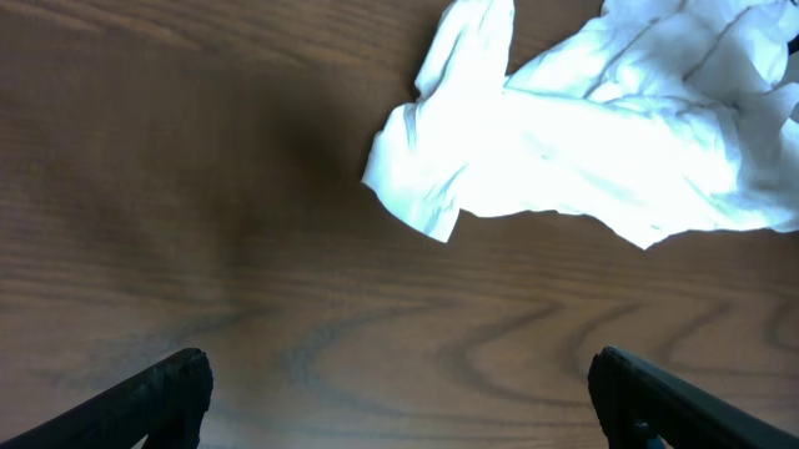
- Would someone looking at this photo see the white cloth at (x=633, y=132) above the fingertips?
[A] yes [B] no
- [A] yes
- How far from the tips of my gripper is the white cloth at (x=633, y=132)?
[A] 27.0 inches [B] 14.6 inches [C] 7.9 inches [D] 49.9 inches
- [B] 14.6 inches
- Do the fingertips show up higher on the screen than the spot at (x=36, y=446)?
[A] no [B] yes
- [B] yes
